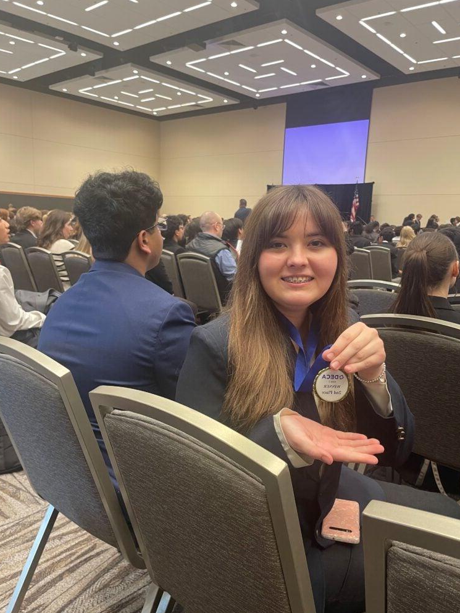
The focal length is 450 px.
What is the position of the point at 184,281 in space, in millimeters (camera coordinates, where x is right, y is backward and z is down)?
(-422, -4143, -231)

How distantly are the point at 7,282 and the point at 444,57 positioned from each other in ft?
33.5

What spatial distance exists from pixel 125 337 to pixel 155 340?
0.08 m

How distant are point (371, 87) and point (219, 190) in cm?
590

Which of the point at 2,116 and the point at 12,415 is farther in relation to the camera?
the point at 2,116

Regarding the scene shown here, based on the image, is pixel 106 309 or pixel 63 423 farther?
pixel 106 309

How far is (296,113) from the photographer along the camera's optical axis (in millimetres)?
13129

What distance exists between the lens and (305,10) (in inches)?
313

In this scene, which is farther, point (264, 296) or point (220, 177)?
point (220, 177)

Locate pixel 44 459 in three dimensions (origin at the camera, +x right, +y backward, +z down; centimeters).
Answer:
(-44, -107, 36)

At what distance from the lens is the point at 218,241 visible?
4.30 meters

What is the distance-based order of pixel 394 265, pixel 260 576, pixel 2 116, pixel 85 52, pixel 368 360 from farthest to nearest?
1. pixel 2 116
2. pixel 85 52
3. pixel 394 265
4. pixel 368 360
5. pixel 260 576

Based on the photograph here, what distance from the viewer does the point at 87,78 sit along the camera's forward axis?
11.6m

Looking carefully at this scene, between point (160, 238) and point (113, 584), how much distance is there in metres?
1.19

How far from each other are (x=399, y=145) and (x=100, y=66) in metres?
7.78

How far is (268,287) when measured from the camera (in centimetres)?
104

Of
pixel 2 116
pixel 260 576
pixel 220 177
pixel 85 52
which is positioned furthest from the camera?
pixel 220 177

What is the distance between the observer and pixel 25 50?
970 centimetres

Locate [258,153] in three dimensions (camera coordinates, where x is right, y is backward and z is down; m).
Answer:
(0.91, -14.36, -4.90)

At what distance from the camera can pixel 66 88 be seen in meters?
12.7

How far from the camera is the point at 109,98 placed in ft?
44.8

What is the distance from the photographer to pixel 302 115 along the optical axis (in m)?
13.0

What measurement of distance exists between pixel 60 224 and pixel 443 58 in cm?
896
